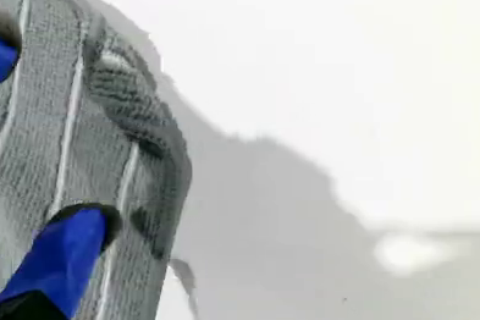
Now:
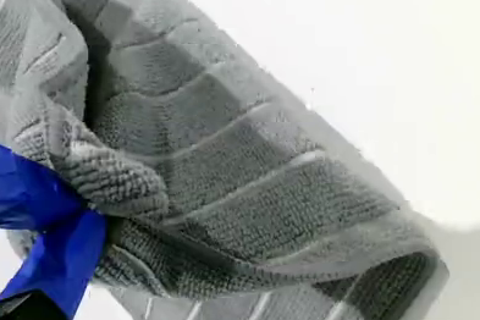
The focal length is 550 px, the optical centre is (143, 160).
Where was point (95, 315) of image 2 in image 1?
out of view
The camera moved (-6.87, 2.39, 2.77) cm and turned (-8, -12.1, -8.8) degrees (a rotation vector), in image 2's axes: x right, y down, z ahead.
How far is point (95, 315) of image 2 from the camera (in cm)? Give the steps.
Match in image 1: out of view, so can't triangulate
Estimated depth ≈ 31.8 cm
